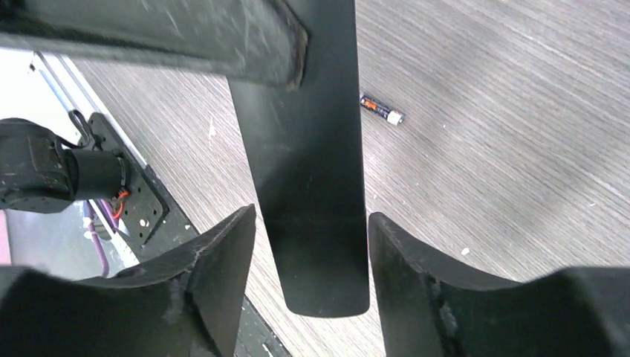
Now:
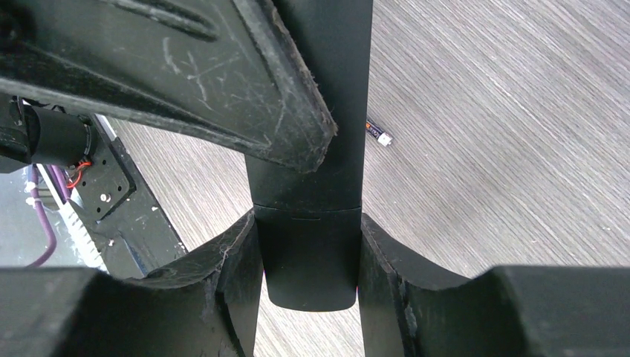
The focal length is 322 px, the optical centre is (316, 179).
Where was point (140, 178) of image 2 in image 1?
[171, 199]
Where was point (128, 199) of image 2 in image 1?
[164, 221]
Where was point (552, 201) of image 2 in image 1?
[608, 152]
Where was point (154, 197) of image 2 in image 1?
[185, 216]
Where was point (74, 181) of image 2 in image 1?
[118, 211]
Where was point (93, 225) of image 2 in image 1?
[139, 250]
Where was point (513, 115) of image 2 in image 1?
[540, 60]
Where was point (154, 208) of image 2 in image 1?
[187, 226]
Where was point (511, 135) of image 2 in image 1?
[541, 84]
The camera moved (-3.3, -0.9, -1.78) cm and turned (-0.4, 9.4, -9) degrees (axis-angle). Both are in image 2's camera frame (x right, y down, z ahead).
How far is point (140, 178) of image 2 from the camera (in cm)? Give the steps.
Same point in image 1: (171, 199)
Lens distortion: small
Without the rotation = (171, 199) rotated by (0.4, -9.4, 9) degrees = (101, 169)
Shift in x = 101 − 140 = -39 px
Pixels from centre = 101 − 316 = -215 px
Depth = (focal length × move right − pixels from centre × move ahead) / shift = (322 × (-3.3) − (-215) × (-1.78)) / (-39) = (-1062.6 − 382.7) / (-39) = -1445.3 / (-39) = 37.1 cm
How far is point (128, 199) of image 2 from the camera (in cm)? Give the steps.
Same point in image 1: (164, 221)
Lens distortion: small
Without the rotation = (164, 221) rotated by (0.4, -9.4, 9) degrees = (88, 192)
Shift in x = 88 − 128 = -40 px
Pixels from centre = 88 − 316 = -228 px
Depth = (focal length × move right − pixels from centre × move ahead) / shift = (322 × (-3.3) − (-228) × (-1.78)) / (-40) = (-1062.6 − 405.84) / (-40) = -1468.44 / (-40) = 36.7 cm
